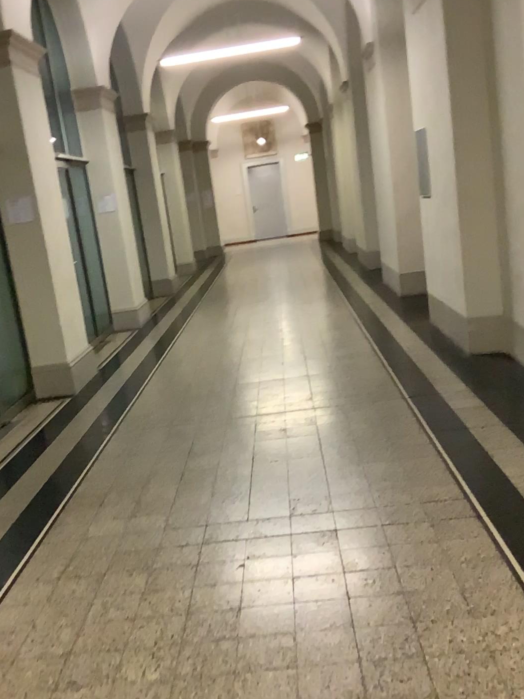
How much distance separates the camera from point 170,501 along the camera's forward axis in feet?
13.4

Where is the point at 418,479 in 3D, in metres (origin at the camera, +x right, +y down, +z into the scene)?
(0.77, 0.64, 3.98)

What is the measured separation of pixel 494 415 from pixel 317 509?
1.50 m

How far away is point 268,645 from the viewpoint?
8.83 feet

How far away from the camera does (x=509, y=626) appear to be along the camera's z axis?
2644mm

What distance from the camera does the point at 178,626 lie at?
2.88m

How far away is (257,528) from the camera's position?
364cm

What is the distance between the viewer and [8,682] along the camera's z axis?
263 centimetres

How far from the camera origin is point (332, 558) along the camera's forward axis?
10.7ft

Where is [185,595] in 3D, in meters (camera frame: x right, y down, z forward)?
(-0.30, 0.96, 3.09)

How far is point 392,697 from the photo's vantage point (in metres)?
2.35

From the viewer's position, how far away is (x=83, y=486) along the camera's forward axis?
14.7ft

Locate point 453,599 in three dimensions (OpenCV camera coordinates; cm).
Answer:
(67, 88, 284)
